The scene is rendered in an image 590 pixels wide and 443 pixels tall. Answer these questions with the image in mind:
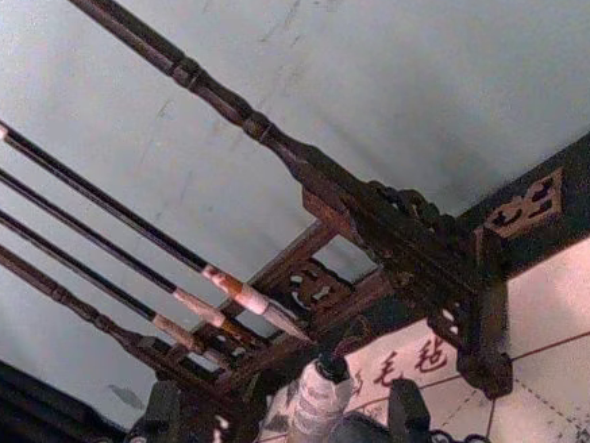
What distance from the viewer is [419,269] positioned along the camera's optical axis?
0.27 meters

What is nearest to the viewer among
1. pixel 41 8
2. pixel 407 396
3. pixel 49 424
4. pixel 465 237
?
pixel 407 396

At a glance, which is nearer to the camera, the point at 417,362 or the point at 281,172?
the point at 417,362

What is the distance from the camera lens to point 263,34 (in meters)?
0.34

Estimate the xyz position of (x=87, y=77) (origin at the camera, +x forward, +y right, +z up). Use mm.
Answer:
(411, -164, 114)

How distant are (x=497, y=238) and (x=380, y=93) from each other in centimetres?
11.7

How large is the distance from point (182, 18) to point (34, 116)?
0.19 meters

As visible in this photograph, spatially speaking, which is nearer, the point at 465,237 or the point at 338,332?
the point at 465,237

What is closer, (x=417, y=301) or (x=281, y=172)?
(x=417, y=301)

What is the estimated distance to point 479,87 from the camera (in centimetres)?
32.7

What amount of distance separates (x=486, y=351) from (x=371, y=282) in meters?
0.07

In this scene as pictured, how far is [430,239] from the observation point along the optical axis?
27.8 cm

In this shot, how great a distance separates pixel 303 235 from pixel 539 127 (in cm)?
16.3

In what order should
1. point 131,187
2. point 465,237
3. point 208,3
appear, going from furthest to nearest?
point 131,187
point 208,3
point 465,237

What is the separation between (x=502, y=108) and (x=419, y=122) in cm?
5.1

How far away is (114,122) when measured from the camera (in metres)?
0.43

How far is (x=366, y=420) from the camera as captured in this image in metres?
0.22

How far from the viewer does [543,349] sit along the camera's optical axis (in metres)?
0.25

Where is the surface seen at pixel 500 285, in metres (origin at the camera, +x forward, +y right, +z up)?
(0.290, 0.109, -0.034)

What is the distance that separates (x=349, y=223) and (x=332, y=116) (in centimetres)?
13.2

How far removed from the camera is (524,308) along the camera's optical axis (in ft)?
0.90

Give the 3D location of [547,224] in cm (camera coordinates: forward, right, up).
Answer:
(30.1, 13.8, -0.2)

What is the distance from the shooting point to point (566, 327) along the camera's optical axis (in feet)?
0.80
